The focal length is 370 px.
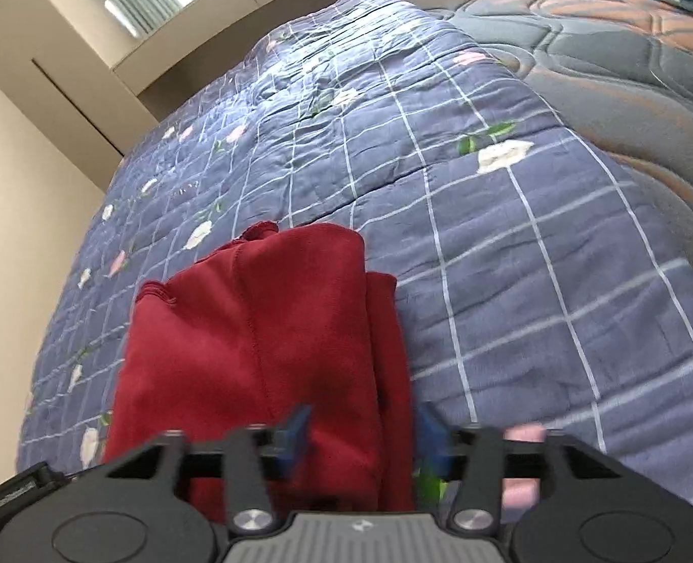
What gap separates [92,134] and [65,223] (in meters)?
0.457

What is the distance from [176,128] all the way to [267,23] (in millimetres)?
1072

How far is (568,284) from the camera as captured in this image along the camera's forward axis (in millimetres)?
189

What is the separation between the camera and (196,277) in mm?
261

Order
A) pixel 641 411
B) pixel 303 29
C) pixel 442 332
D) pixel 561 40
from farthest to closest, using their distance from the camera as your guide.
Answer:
pixel 303 29, pixel 561 40, pixel 442 332, pixel 641 411

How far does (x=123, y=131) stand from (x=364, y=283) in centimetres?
186.9

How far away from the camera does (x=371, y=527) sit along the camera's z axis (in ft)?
0.170

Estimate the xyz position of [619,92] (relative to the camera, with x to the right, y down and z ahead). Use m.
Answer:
(0.301, -0.225, 0.302)

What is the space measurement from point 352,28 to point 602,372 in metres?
0.785

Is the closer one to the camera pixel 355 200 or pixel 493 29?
pixel 355 200

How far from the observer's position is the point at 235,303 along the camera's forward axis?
0.216 meters

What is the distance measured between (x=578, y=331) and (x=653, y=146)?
0.774ft

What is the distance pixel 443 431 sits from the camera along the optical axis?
0.311ft

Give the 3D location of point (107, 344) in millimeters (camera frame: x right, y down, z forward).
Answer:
(-320, 75, 424)

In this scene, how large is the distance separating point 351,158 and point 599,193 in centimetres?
23.1

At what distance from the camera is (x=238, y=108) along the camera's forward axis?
71.4 centimetres

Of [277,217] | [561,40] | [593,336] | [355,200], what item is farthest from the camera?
[561,40]

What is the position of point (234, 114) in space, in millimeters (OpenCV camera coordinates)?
(-231, -348, 699)

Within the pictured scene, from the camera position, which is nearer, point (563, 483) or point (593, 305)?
point (563, 483)

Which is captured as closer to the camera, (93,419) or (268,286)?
(268,286)

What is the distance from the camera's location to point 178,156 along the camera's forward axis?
0.722 m

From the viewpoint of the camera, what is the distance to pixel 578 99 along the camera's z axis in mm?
320

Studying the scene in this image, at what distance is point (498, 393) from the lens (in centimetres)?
17.8
